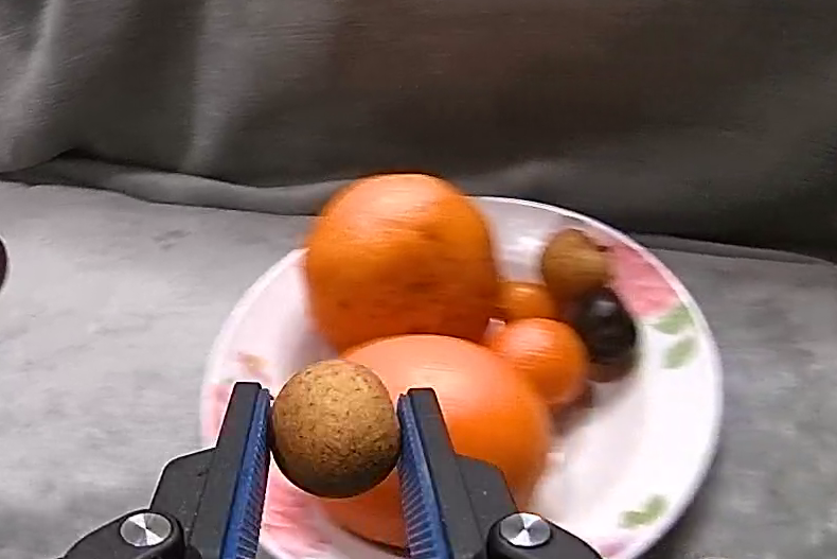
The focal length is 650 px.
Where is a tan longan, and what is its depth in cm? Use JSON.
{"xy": [335, 428], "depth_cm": 10.7}
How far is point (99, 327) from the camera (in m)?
0.304
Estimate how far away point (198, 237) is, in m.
0.345
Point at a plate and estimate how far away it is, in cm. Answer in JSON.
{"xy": [682, 420], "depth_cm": 18.3}
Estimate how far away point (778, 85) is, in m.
0.219
